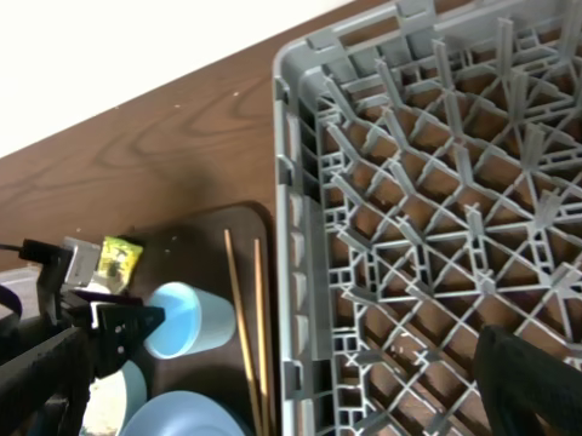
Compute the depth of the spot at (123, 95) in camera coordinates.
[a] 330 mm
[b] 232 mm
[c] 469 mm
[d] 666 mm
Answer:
d
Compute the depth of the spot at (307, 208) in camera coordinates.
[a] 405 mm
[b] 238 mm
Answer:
a
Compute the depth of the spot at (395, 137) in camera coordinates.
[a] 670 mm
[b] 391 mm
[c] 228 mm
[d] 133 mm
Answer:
b
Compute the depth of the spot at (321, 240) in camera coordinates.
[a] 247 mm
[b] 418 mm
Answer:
b
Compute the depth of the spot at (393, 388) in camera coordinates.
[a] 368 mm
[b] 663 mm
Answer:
a
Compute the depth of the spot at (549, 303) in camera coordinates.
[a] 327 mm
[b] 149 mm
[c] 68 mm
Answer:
a
